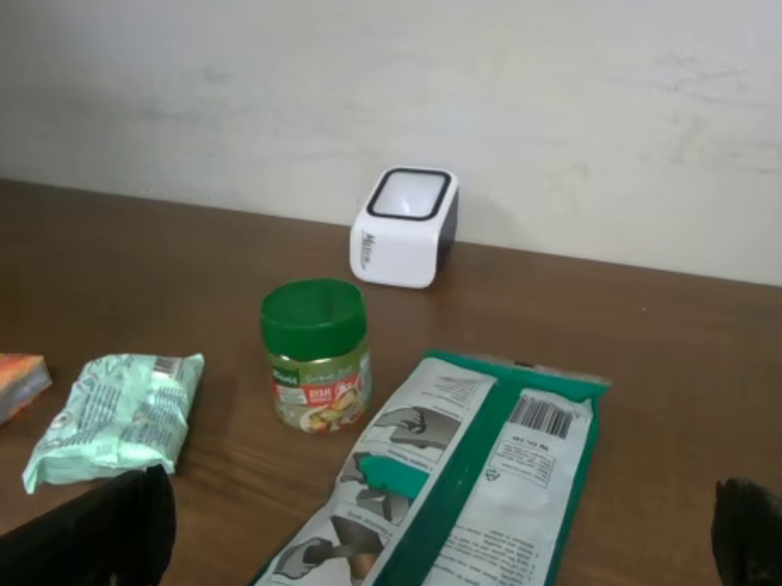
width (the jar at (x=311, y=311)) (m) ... 0.06
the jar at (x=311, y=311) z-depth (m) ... 0.34
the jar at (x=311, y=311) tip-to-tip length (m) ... 0.10
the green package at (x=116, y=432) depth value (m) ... 0.32
